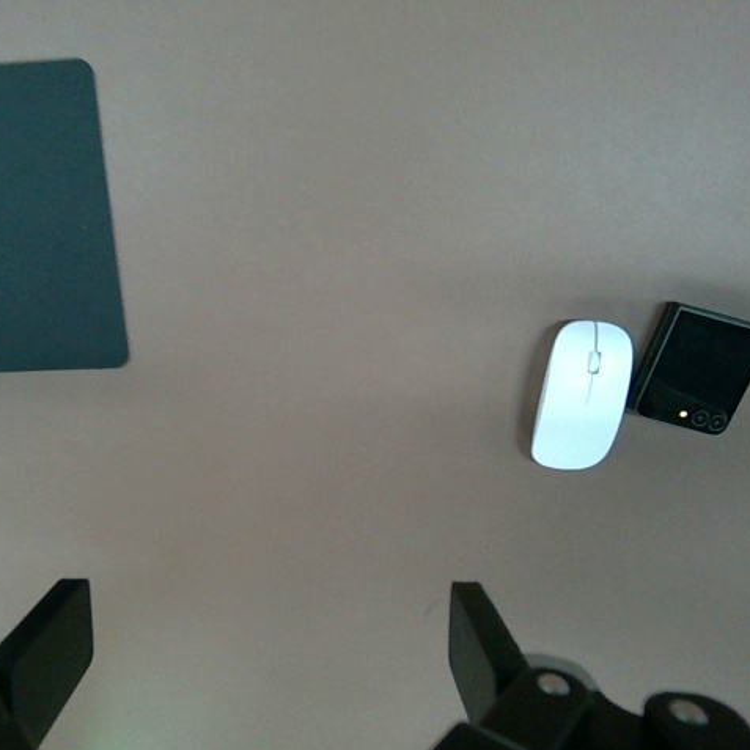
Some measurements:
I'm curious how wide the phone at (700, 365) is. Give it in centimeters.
8cm
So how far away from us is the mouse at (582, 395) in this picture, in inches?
17in
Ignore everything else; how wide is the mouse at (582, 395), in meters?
0.06m
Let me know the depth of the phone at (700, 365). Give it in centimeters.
43cm
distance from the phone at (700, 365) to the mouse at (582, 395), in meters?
0.09m
